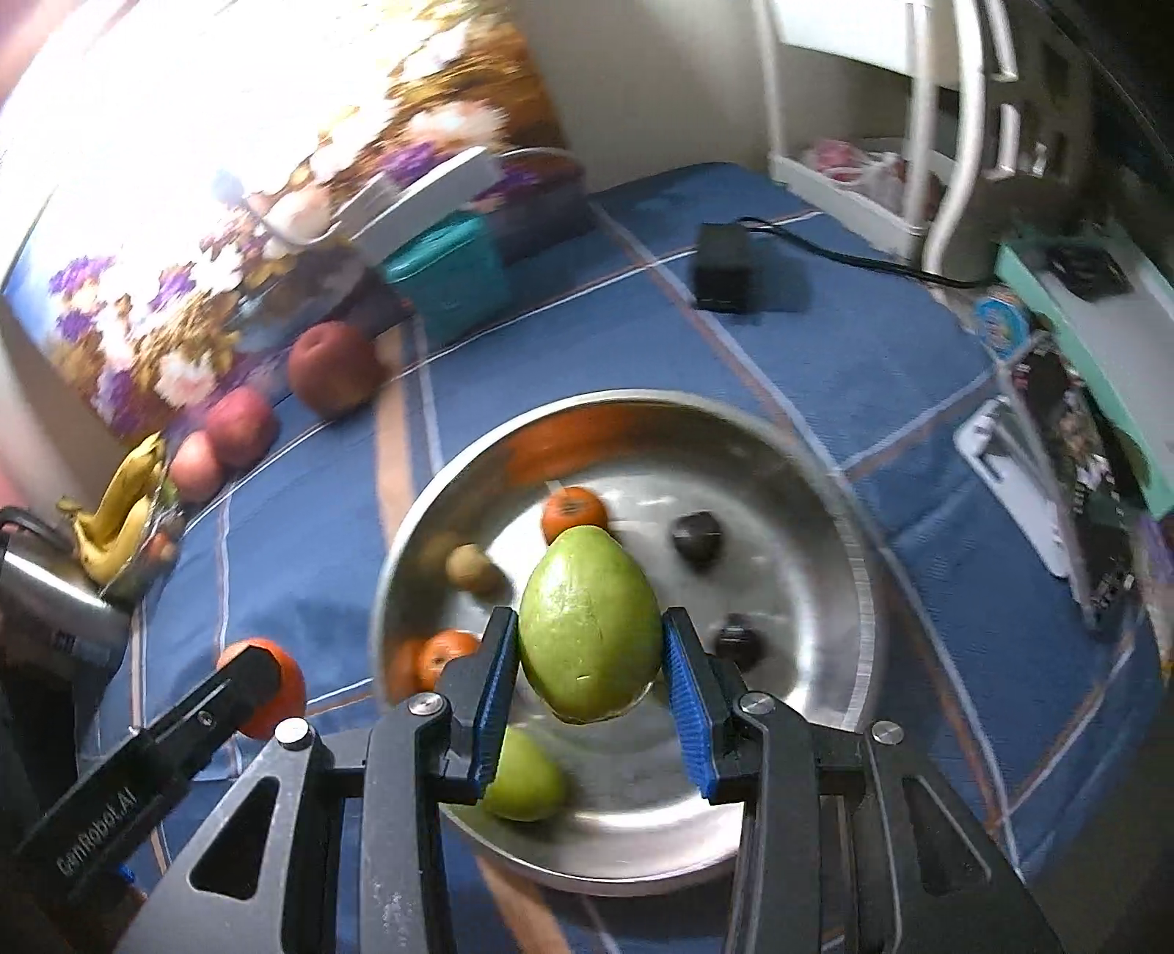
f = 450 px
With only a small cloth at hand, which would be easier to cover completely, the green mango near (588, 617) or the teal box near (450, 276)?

the green mango

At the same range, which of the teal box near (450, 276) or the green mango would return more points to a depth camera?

the teal box

